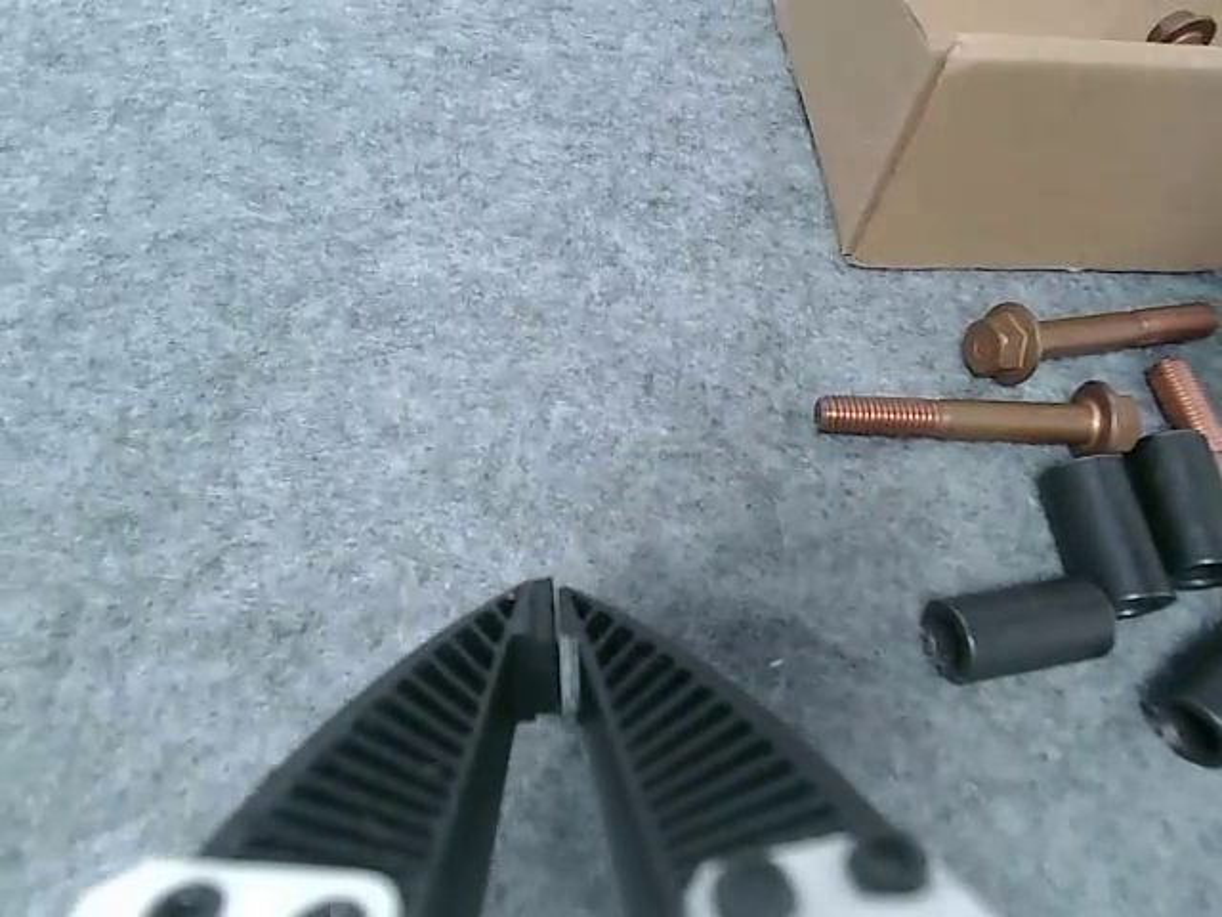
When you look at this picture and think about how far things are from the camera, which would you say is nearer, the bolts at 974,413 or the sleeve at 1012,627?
the sleeve
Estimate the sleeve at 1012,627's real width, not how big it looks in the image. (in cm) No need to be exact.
roughly 2 cm
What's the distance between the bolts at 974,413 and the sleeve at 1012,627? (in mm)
roughly 56 mm
